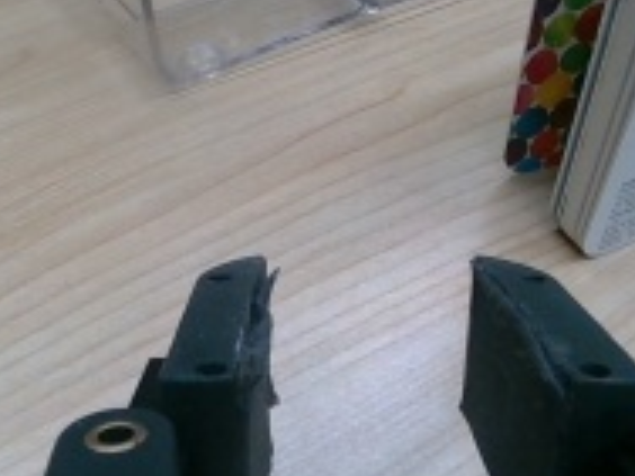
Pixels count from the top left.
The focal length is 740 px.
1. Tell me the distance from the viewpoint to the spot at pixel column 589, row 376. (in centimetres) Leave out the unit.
7.4
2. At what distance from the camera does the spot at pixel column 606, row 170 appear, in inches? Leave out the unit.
6.7
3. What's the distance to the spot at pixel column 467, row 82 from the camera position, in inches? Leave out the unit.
9.5
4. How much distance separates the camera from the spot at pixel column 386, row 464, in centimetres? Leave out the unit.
14.7
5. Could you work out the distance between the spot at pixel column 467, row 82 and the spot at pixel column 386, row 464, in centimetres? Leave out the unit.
13.8
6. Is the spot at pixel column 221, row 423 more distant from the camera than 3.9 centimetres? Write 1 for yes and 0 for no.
1
